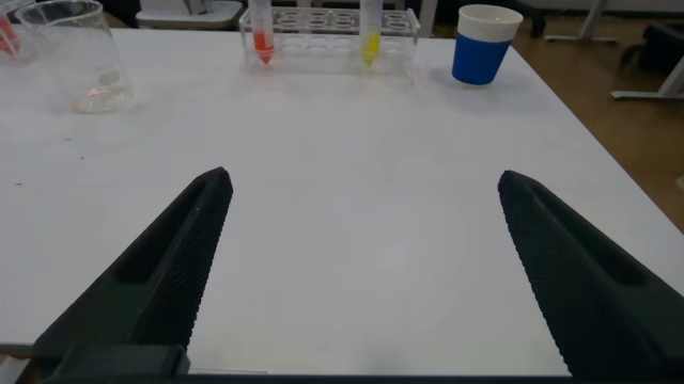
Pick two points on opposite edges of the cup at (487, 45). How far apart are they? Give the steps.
Real size ≈ 6.4 cm
Endpoints: (456, 41), (507, 48)
Size in pixels = √((507 − 456)² + (48 − 41)²) = 51 px
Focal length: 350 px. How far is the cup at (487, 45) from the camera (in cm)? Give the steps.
Distance from the camera = focal length × real size ÷ size in pixels = 350 × 6.4 ÷ 51 = 43.9 cm
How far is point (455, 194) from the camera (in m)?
0.33
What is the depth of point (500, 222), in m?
0.30
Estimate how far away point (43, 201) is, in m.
0.31
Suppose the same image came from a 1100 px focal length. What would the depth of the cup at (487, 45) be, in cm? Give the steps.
Distance from the camera = focal length × real size ÷ size in pixels = 1100 × 6.4 ÷ 51 = 138.0 cm
